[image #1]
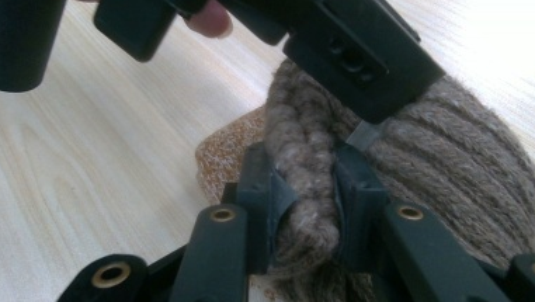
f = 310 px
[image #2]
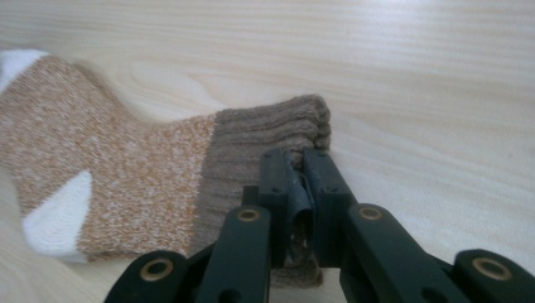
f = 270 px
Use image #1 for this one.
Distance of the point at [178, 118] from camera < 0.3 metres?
Yes.
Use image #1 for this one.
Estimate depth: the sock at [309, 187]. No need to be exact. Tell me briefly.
Depth: 0.08 metres.
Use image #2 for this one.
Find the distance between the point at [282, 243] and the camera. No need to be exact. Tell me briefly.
Approximately 0.08 metres.
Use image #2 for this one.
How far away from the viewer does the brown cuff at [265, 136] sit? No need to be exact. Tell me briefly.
Maybe 0.14 metres.
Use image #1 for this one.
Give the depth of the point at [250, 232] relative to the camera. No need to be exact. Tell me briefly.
I'd estimate 0.07 metres.
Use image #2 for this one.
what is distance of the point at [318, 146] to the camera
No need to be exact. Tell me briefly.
Approximately 0.13 metres.
